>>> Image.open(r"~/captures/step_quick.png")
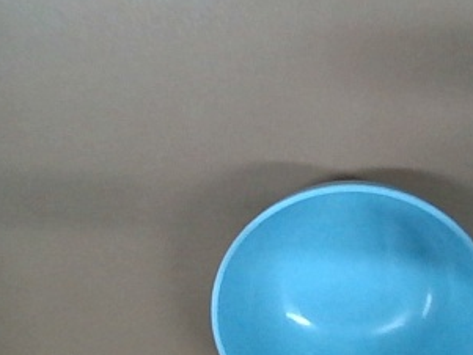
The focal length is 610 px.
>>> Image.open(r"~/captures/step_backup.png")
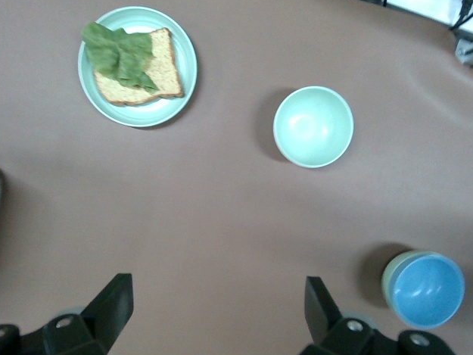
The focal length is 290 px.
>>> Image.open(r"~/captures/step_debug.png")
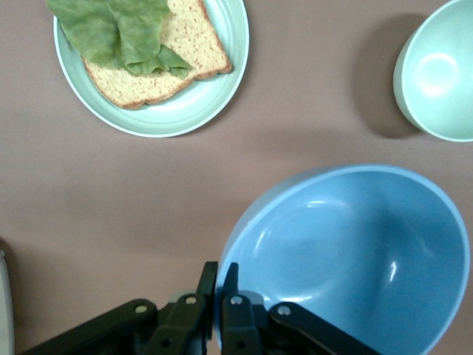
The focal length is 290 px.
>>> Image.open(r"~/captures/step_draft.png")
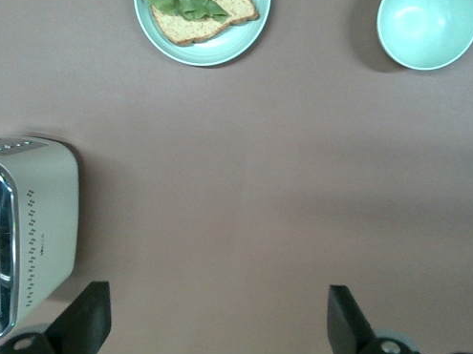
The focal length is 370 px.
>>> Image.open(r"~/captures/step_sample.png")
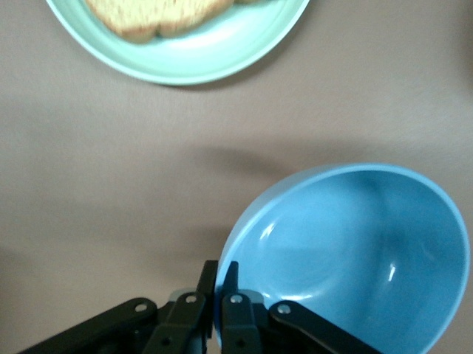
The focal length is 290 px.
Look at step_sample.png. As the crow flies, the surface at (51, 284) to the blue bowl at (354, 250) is twenty-seven centimetres.
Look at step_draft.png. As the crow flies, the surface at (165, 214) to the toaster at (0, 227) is twenty-four centimetres.
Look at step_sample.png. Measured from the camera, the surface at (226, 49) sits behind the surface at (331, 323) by eleven centimetres.
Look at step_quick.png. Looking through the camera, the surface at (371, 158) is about thirty-two centimetres away.
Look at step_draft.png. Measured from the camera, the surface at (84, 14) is fifty-seven centimetres away.
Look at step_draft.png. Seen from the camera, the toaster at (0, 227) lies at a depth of forty-six centimetres.
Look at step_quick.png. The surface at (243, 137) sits thirty-three centimetres from the camera.
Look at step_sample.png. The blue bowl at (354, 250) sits nineteen centimetres from the camera.
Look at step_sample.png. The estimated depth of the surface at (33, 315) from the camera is twenty-seven centimetres.
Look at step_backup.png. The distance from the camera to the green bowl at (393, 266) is fifty-three centimetres.
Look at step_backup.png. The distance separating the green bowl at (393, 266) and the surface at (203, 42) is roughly fifty-three centimetres.
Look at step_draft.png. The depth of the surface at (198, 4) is fifty-two centimetres.
